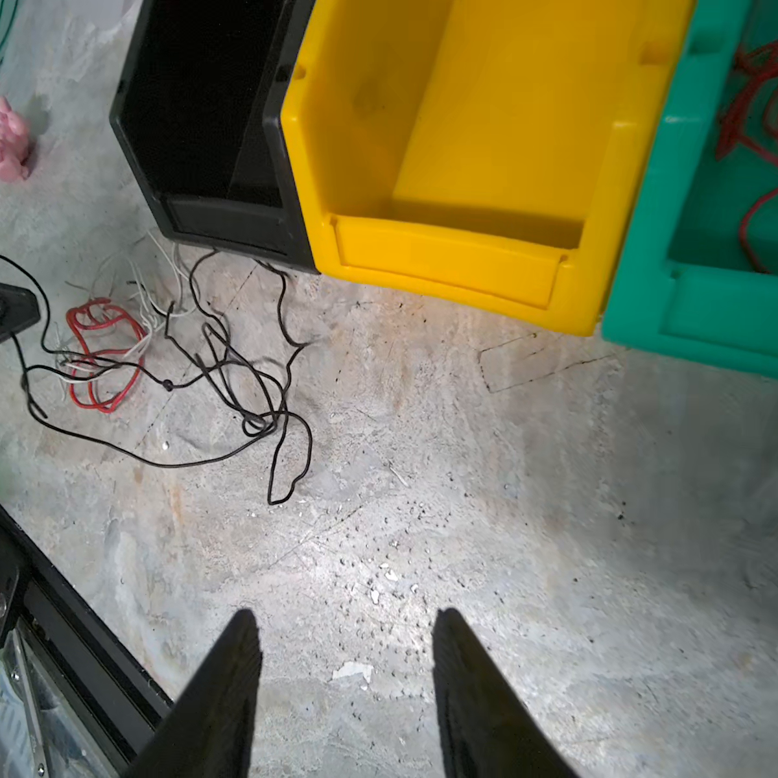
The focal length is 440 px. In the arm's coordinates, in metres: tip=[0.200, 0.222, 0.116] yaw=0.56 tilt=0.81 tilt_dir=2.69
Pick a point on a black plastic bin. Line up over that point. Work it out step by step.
Black plastic bin: pixel (211, 58)
Spot straight below the gripper: (463, 554)
Gap right in the picture: about -0.117 m
Gap up in the picture: about 0.252 m
Picture right, in the arm's axes = (cos(yaw), sin(yaw)) = (cos(0.56), sin(0.56)) = (0.847, 0.531)
Picture up, in the arm's axes = (-sin(yaw), cos(yaw)) = (-0.531, 0.847)
Move = gap right * picture right + gap up * picture up = -0.117 * (0.847, 0.531) + 0.252 * (-0.531, 0.847) = (-0.233, 0.151) m
Target = tip + move = (0.200, 0.222) + (-0.233, 0.151) = (-0.033, 0.373) m
Distance to move = sqrt((-0.233)^2 + 0.151^2) = 0.278 m
Lined up before moving (within 0.02 m)? 0.278 >= 0.02, so no
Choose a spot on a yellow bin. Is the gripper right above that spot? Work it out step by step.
Yellow bin: pixel (470, 117)
Spot straight below the gripper: (463, 554)
Gap right in the picture: about 0.017 m
Gap up in the picture: about 0.187 m
Picture right, in the arm's axes = (cos(yaw), sin(yaw)) = (cos(0.56), sin(0.56)) = (0.847, 0.531)
Picture up, in the arm's axes = (-sin(yaw), cos(yaw)) = (-0.531, 0.847)
Move = gap right * picture right + gap up * picture up = 0.017 * (0.847, 0.531) + 0.187 * (-0.531, 0.847) = (-0.085, 0.167) m
Target = tip + move = (0.200, 0.222) + (-0.085, 0.167) = (0.115, 0.389) m
Distance to move = sqrt((-0.085)^2 + 0.167^2) = 0.187 m
Lined up (within 0.02 m)? 0.187 >= 0.02, so no
